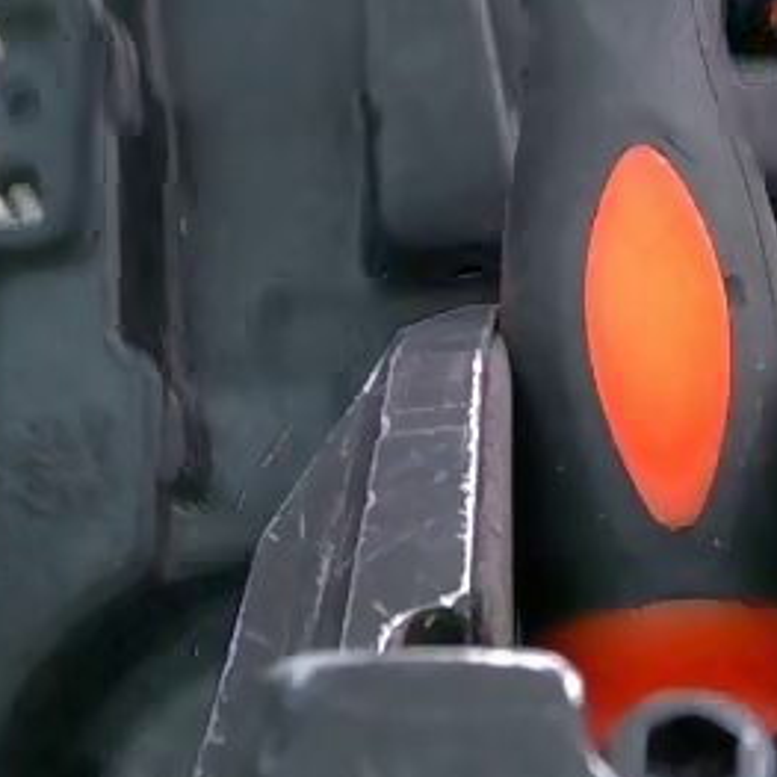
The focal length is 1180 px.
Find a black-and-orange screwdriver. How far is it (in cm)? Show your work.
Location: (633, 276)
Edges: (514, 184), (753, 169)
Size in pixels = sqrt((753 - 514)^2 + (184 - 169)^2) = 239 px
True size ≈ 1.9 cm
Distance from the camera = focal length * true size / size in pixels = 1180 * 1.9 / 239 = 9.4 cm
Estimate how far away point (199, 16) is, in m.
0.188
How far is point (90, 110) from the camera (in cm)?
15.5
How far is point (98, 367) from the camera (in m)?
0.141
